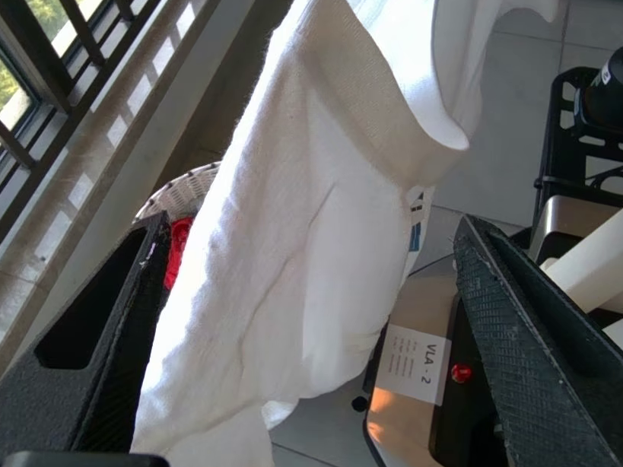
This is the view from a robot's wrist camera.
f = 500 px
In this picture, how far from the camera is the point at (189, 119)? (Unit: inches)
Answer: It's 45.6 inches away.
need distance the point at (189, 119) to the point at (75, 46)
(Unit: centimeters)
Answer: They're about 29.9 centimeters apart.
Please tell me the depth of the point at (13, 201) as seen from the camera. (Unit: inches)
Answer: Approximately 30.9 inches.
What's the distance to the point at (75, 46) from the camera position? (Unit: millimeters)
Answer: Estimated at 925 millimeters.
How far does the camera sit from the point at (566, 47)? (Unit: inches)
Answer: 53.6 inches or so.
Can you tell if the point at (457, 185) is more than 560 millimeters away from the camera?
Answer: yes
